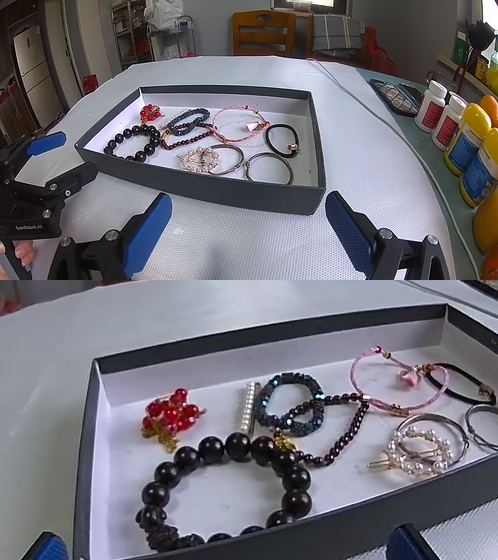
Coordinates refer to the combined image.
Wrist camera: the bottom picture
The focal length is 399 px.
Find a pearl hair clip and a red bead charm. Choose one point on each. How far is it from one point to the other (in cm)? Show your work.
Pearl hair clip: pixel (420, 448), depth ≈ 21.7 cm
Red bead charm: pixel (171, 416), depth ≈ 23.6 cm
Offset in the image plane ≈ 14.9 cm
Depth offset = 23.6 − 21.7 = 1.9 cm
Straight-line distance = √(offset in the image plane² + depth offset²) = √(14.9² + 1.9²) = 15.0 cm
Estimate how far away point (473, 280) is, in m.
0.454
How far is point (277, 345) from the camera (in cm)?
28.5
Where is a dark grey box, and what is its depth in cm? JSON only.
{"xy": [325, 531], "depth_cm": 14.6}
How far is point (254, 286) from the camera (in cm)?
47.1
